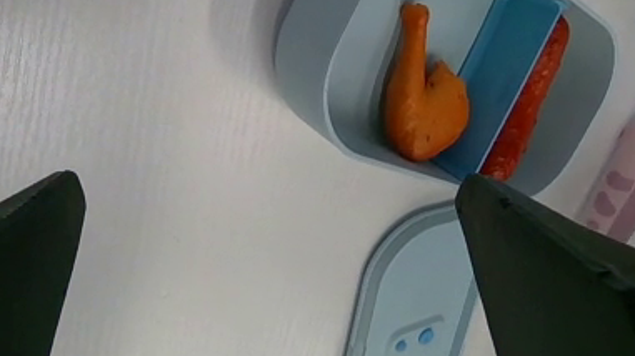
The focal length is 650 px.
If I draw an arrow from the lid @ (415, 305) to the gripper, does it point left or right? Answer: left
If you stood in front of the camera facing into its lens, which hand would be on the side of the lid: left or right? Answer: left
